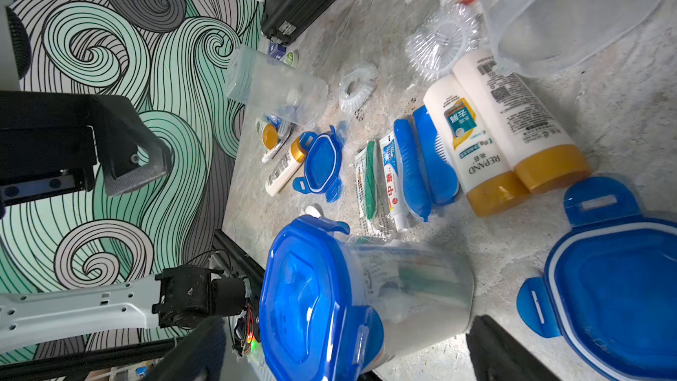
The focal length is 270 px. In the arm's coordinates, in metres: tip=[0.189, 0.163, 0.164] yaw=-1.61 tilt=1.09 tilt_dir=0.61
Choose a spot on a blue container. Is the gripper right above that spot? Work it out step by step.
Blue container: pixel (628, 292)
Spot straight below the gripper: (515, 303)
Offset right in the picture: about 0.061 m
Offset up in the picture: about 0.010 m
Picture right, in the arm's axes = (cos(yaw), sin(yaw)) = (cos(-1.61), sin(-1.61)) = (-0.039, -0.999)
Picture up, in the arm's axes = (-sin(yaw), cos(yaw)) = (0.999, -0.039)
Move = offset right * picture right + offset up * picture up = 0.061 * (-0.039, -0.999) + 0.010 * (0.999, -0.039) = (0.008, -0.061) m
New position = tip + move = (0.189, 0.163) + (0.008, -0.061) = (0.197, 0.102) m
Distance to move = sqrt(0.008^2 + (-0.061)^2) = 0.062 m
Lined up (within 0.02 m)? 0.062 >= 0.02, so no
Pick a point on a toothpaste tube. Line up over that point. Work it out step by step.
Toothpaste tube: pixel (397, 207)
Spot straight below the gripper: (515, 303)
Offset right in the picture: about -0.091 m
Offset up in the picture: about 0.078 m
Picture right, in the arm's axes = (cos(yaw), sin(yaw)) = (cos(-1.61), sin(-1.61)) = (-0.039, -0.999)
Picture up, in the arm's axes = (-sin(yaw), cos(yaw)) = (0.999, -0.039)
Move = offset right * picture right + offset up * picture up = -0.091 * (-0.039, -0.999) + 0.078 * (0.999, -0.039) = (0.081, 0.088) m
New position = tip + move = (0.189, 0.163) + (0.081, 0.088) = (0.270, 0.251) m
Distance to move = sqrt(0.081^2 + 0.088^2) = 0.120 m
Already lined up (within 0.02 m)? 0.120 >= 0.02, so no
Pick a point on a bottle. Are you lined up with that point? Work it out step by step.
Bottle: pixel (547, 161)
Spot straight below the gripper: (515, 303)
Offset right in the picture: about 0.042 m
Offset up in the picture: about 0.084 m
Picture right, in the arm's axes = (cos(yaw), sin(yaw)) = (cos(-1.61), sin(-1.61)) = (-0.039, -0.999)
Picture up, in the arm's axes = (-sin(yaw), cos(yaw)) = (0.999, -0.039)
Move = offset right * picture right + offset up * picture up = 0.042 * (-0.039, -0.999) + 0.084 * (0.999, -0.039) = (0.082, -0.045) m
New position = tip + move = (0.189, 0.163) + (0.082, -0.045) = (0.271, 0.118) m
Distance to move = sqrt(0.082^2 + (-0.045)^2) = 0.094 m
Lined up (within 0.02 m)? 0.094 >= 0.02, so no
